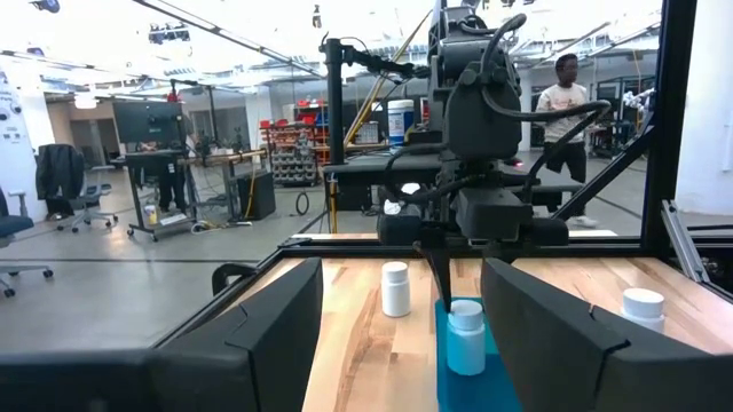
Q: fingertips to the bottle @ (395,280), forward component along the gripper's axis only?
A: 34.8 cm or so.
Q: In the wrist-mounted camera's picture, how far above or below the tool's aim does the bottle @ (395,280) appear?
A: 21.0 cm down relative to the gripper axis.
